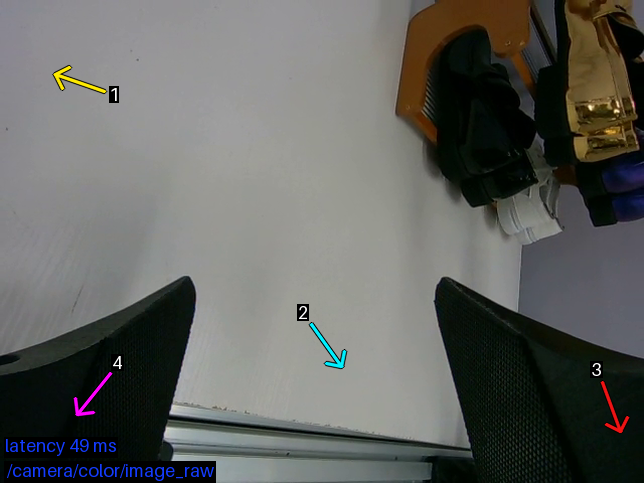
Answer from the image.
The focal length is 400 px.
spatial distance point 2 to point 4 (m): 0.376
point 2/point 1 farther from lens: point 2
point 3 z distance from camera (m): 0.060
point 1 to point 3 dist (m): 0.333
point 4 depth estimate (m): 0.079
